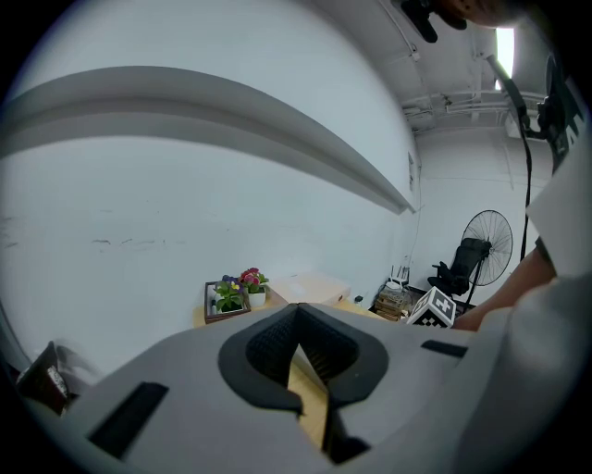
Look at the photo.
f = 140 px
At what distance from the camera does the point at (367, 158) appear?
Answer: 27.5 in
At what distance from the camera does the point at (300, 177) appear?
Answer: 25.1 in
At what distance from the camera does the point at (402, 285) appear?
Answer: 59.7 in
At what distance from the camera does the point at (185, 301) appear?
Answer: 16.0 in
